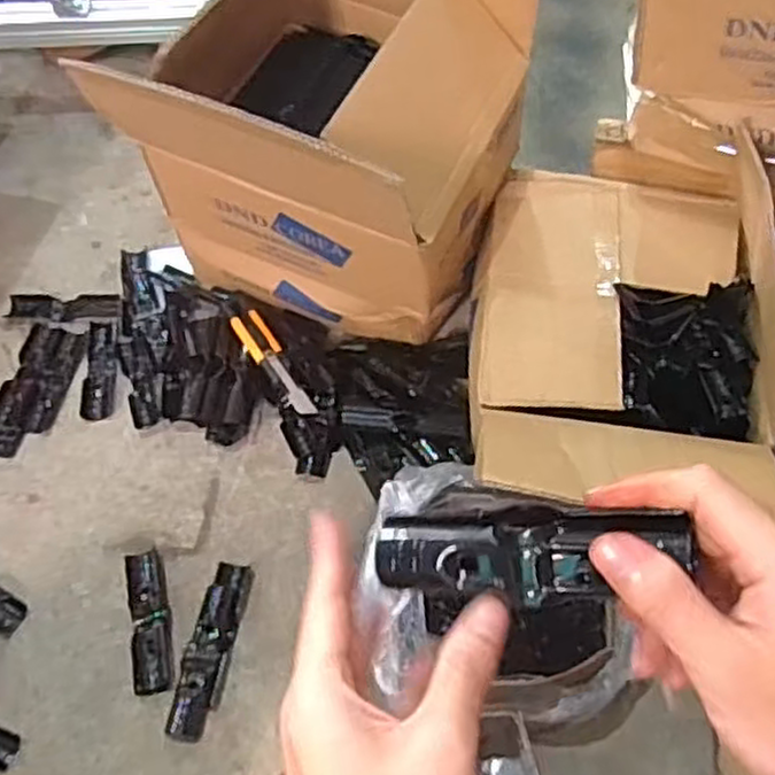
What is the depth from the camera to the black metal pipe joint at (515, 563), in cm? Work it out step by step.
Opposite edges: (372, 557), (699, 557)
True size across the line of sight ≈ 13.1 cm
Apparent size = 699 - 372 = 327 px
Focal length ≈ 840 px
Distance = focal length * true size / apparent size = 840 * 13.1 / 327 = 33.7 cm
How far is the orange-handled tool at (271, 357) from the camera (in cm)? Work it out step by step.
Opposite edges: (237, 315), (310, 417)
True size across the line of sight ≈ 13.7 cm
Apparent size = sqrt((310 - 237)^2 + (417 - 315)^2) = 125 px
Distance = focal length * true size / apparent size = 840 * 13.7 / 125 = 92.1 cm
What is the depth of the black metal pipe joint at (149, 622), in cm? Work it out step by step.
Opposite edges: (145, 550), (154, 695)
True size across the line of sight ≈ 13.7 cm
Apparent size = sqrt((154 - 145)^2 + (695 - 550)^2) = 145 px
Distance = focal length * true size / apparent size = 840 * 13.7 / 145 = 79.4 cm
